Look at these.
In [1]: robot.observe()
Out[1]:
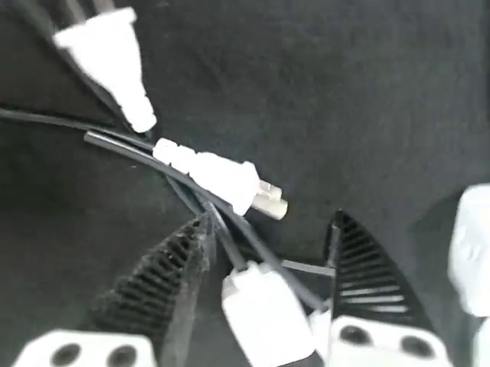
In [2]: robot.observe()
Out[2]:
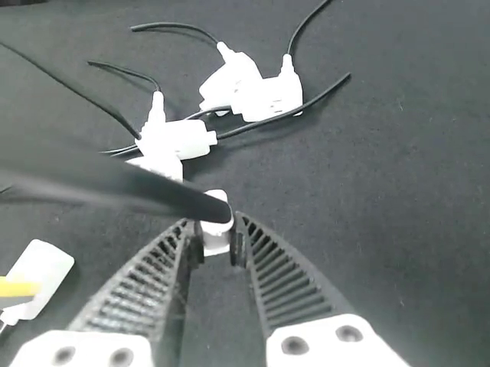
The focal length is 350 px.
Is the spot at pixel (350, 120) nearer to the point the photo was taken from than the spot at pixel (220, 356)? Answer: No.
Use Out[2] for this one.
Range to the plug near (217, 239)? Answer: Roughly 129 mm.
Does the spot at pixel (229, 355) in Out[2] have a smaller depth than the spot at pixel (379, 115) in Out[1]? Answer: No.
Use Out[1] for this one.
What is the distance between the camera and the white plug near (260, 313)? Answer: Roughly 160 mm.
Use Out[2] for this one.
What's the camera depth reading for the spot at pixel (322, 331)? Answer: Roughly 78 mm.
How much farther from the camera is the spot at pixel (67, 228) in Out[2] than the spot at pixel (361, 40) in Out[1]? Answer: 141 mm.
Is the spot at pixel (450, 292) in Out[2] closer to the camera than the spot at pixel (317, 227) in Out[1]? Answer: No.
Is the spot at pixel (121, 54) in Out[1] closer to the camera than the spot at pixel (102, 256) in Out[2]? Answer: Yes.
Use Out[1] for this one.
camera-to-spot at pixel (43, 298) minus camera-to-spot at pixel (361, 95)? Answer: Roughly 25 mm.
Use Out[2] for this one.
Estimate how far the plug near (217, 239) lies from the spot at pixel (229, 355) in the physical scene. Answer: Roughly 116 mm.
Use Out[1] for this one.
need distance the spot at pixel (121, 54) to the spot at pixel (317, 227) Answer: Roughly 112 mm.
